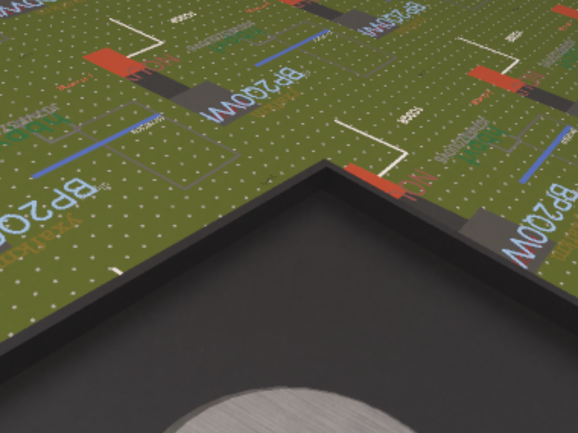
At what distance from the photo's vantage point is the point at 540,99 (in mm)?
429

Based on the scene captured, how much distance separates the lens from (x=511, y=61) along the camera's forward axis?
0.47 metres

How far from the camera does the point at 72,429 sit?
198 mm

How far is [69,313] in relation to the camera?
21.8 centimetres

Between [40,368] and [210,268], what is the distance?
0.242 ft

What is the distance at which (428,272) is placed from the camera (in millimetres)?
280

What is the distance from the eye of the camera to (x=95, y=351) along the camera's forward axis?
0.729 feet

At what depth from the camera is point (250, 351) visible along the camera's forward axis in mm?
232

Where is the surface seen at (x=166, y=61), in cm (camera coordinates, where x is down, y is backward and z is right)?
(-8.5, -39.9, -6.8)

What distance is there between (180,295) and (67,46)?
208mm

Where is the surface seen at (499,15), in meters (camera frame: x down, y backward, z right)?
(-0.142, -0.531, 0.150)

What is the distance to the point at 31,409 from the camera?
0.660 feet
